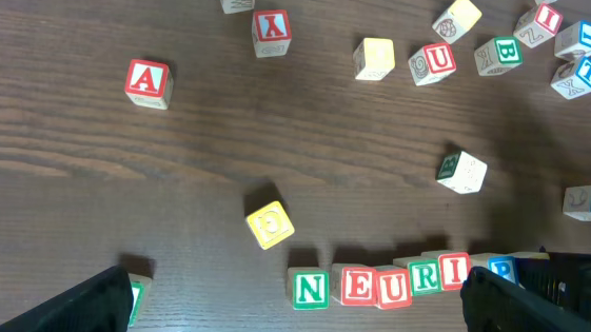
Query: To make the yellow block at (464, 11) bump the blue-lettered cube at (578, 76) by a sideways shove, should the shove go rightward or leftward, as the camera sees it?
Result: rightward
Query: If the picture were mirrored top-to-bottom, would the yellow block at (464, 11) then sit nearer the bottom edge than the blue-lettered cube at (578, 76)?
Result: yes
Query: In an unaltered print of this photo, which half, left or right, should you tell a friend to check for the yellow block at (464, 11)?
Result: right
Query: Suppose the image is rotated so its right edge becomes the top edge. Would the blue-lettered cube at (578, 76) be below or above the yellow-sided cube at (269, 222)?
Result: above
